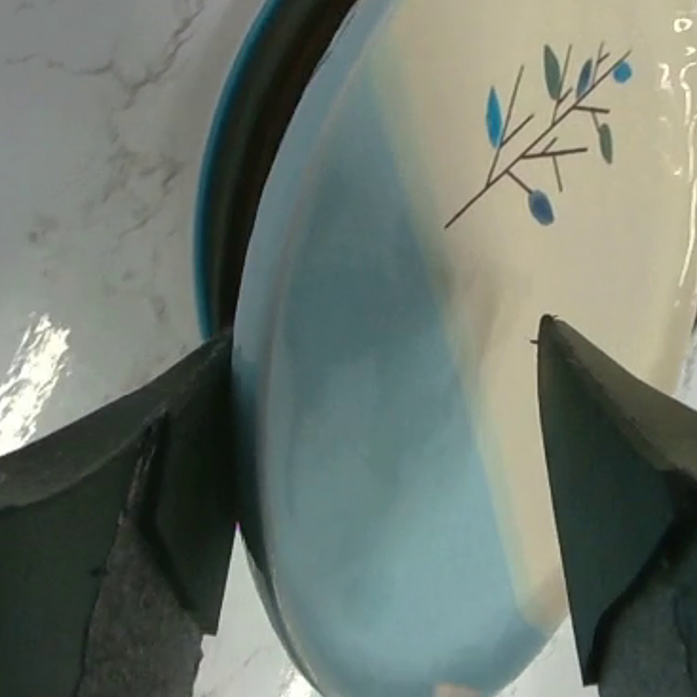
The lateral offset of the plate located at (496, 158) from the gripper fingertips is 0.9 in right.
The gripper's remaining advance to be level with the plate located at (496, 158) is 1.7 in.
